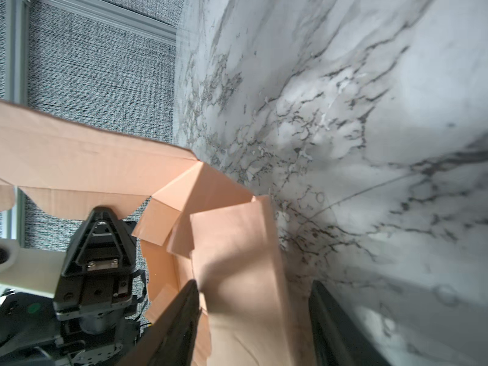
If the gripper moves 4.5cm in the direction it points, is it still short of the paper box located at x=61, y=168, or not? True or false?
true
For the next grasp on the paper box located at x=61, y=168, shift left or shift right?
To bring the tool in line with the paper box located at x=61, y=168, nudge it left.
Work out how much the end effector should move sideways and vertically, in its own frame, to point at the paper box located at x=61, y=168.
In gripper coordinates, pointing the fingers straight at the paper box located at x=61, y=168 calls for a shift of 13.4cm to the left and 3.0cm up.
